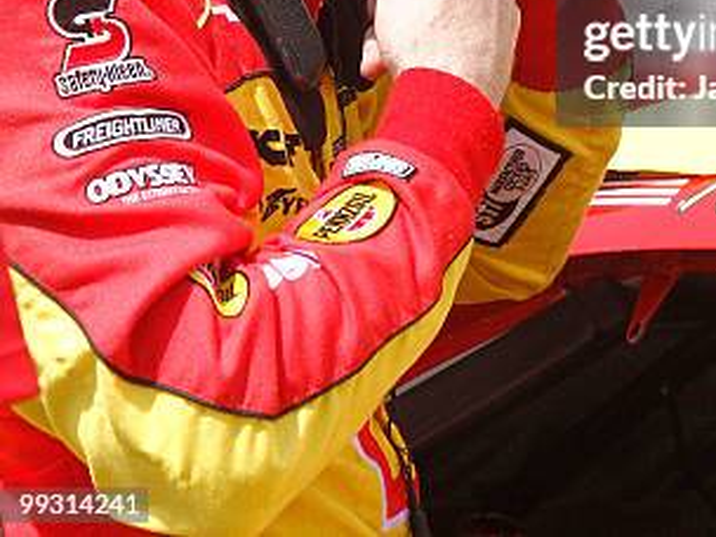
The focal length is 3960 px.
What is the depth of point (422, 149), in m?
1.81
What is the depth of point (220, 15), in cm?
187.1
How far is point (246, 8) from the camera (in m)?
1.91
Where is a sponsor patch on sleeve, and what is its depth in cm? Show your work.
Location: (516, 184)
Edge pixels: (484, 246), (540, 137)
Apparent size = √((540 − 484)² + (246 − 137)²) = 123 px
True size ≈ 6.7 cm
Depth = focal length × true size / apparent size = 3960 × 6.7 / 123 = 215.7 cm
